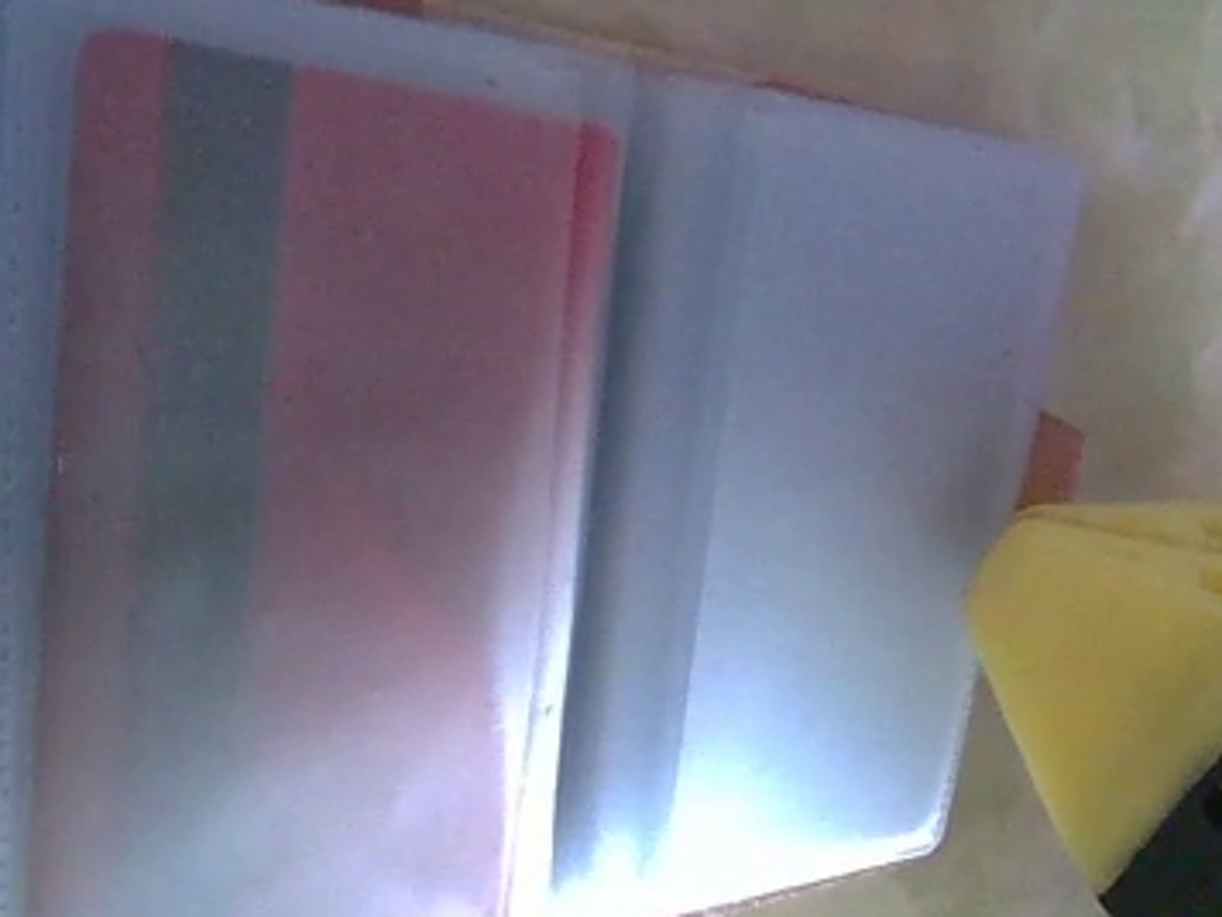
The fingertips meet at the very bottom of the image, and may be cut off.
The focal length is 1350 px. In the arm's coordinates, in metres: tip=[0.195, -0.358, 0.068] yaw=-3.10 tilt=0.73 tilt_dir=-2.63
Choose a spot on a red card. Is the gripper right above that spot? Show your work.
Red card: at (327, 520)
Going straight down, the gripper lands at: (324, 727)
Error right in the image ≈ 0.000 m
Error up in the image ≈ 0.020 m
Image right, in the arm's axes = (cos(yaw), sin(yaw)) = (cos(-3.10), sin(-3.10)) = (-0.999, -0.042)
Image up, in the arm's axes = (-sin(yaw), cos(yaw)) = (0.042, -0.999)
Move = error right × image right + error up × image up = 0.000 × (-0.999, -0.042) + 0.020 × (0.042, -0.999) = (0.001, -0.020) m
Target = tip + move = (0.195, -0.358) + (0.001, -0.020) = (0.196, -0.378) m
Distance to move = √(0.001² + (-0.020)²) = 0.02002 m
Lined up (within 0.02 m)? 0.02002 ≥ 0.02, so no
